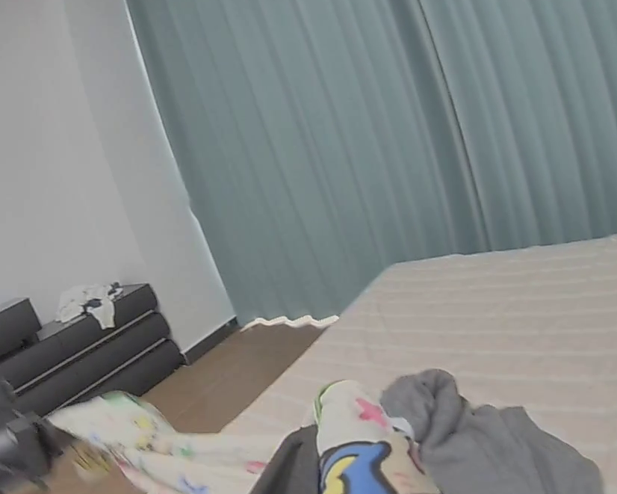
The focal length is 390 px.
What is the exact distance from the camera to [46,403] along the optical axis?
5.147ft

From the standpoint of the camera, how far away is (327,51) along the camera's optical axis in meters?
1.564

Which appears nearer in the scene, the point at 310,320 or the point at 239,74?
the point at 239,74

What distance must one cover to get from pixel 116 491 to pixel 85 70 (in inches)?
81.90

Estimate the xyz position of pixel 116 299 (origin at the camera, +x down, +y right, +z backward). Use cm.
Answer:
(29.0, -104.1, -197.7)

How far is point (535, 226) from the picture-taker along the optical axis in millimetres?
1370

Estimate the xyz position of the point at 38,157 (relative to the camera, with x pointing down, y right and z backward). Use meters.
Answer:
(-0.509, -1.587, -1.958)

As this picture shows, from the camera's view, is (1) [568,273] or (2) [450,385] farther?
(1) [568,273]

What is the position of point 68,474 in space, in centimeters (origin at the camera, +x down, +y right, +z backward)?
(102.0, -106.7, -141.8)

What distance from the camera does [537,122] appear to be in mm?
1234

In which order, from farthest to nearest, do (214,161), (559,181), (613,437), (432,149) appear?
(214,161), (432,149), (559,181), (613,437)

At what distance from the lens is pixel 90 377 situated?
1770 millimetres

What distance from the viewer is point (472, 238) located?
1.522m

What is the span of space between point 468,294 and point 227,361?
153.0cm

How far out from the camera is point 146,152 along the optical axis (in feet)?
7.071

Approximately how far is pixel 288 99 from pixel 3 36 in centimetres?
186.9

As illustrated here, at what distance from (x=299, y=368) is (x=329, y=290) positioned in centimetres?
109.9

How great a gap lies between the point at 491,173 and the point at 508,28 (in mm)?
543

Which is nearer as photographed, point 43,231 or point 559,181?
point 559,181

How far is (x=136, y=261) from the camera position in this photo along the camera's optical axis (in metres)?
2.109

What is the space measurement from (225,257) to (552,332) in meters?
1.960

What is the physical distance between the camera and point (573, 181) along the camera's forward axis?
1.235m

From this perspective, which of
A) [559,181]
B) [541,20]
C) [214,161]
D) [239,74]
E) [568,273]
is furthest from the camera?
[214,161]
